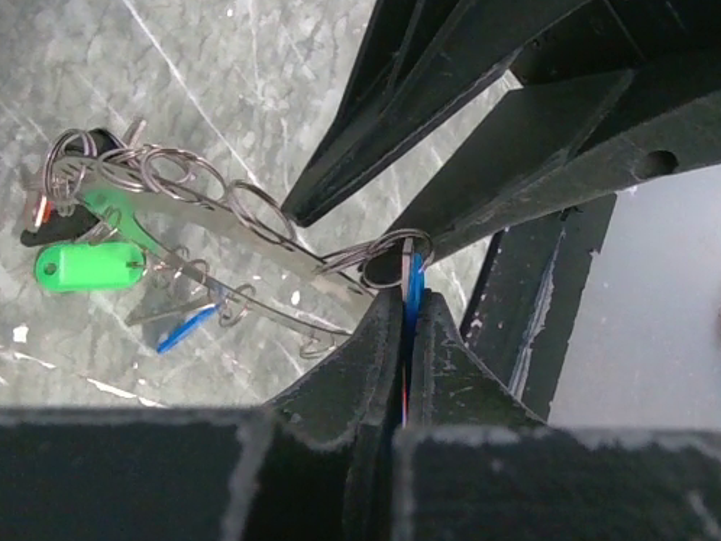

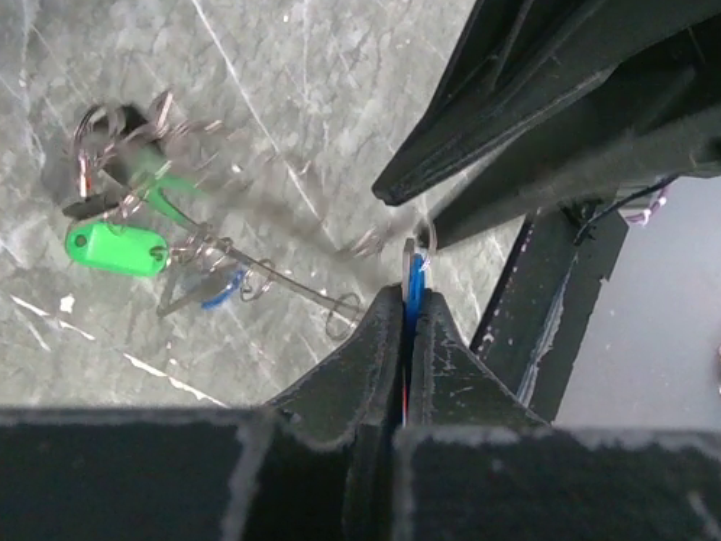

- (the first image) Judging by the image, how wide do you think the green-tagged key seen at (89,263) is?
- about 2.3 centimeters
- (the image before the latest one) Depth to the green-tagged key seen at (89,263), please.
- about 29.1 centimeters
